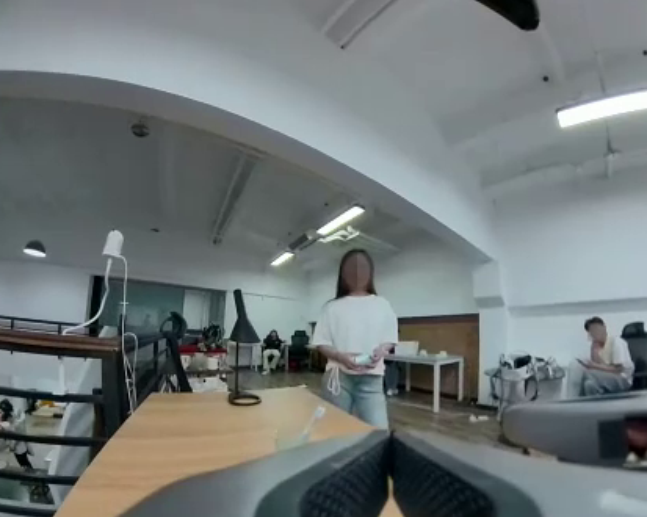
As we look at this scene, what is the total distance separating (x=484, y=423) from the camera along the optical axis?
5.918ft

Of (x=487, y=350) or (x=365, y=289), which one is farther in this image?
(x=487, y=350)

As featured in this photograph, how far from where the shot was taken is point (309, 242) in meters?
4.541

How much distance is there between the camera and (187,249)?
5.477m

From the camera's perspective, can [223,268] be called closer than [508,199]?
No

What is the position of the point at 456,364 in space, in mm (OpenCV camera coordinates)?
(1996, 1574, 2945)

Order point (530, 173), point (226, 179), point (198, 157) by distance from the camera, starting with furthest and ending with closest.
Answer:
1. point (226, 179)
2. point (198, 157)
3. point (530, 173)

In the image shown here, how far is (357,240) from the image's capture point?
4414 millimetres

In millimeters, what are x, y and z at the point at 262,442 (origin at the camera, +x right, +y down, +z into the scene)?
(-199, 496, 543)

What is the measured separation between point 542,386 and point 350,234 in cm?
347.7

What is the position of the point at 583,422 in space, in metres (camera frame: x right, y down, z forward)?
(0.114, 0.068, 0.047)

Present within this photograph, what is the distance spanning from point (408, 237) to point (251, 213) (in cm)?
309.8

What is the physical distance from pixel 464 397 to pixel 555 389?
1.539 meters

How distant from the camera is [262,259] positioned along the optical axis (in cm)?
624.5

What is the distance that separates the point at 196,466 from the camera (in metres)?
0.399

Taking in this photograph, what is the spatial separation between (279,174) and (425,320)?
3.306m

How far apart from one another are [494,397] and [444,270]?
2461 mm

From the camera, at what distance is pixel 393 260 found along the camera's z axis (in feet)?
15.079

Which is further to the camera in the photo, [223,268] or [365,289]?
[223,268]

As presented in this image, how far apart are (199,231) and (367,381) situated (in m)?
5.722

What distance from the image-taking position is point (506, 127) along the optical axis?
192.2 cm

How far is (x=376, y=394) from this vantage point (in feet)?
3.626

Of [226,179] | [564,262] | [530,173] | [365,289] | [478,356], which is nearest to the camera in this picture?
[365,289]
